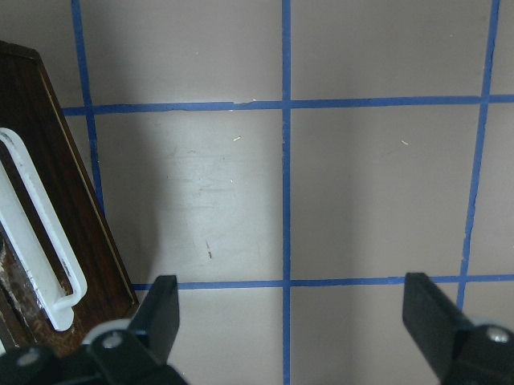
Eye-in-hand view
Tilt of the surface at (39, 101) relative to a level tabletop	89°
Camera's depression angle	76°
